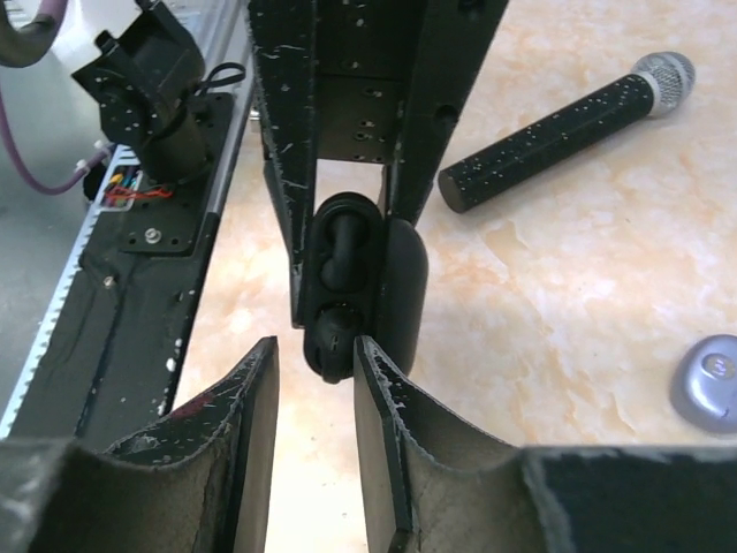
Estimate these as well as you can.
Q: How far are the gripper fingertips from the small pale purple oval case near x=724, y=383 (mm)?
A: It's 285 millimetres.
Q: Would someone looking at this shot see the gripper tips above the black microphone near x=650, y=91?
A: No.
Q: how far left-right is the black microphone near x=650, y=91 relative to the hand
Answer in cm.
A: My estimate is 27 centimetres to the right.
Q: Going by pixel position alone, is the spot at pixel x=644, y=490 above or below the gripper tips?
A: The spot at pixel x=644, y=490 appears below the gripper tips in the shot.
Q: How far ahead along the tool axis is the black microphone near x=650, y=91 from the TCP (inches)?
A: The black microphone near x=650, y=91: 12 inches.
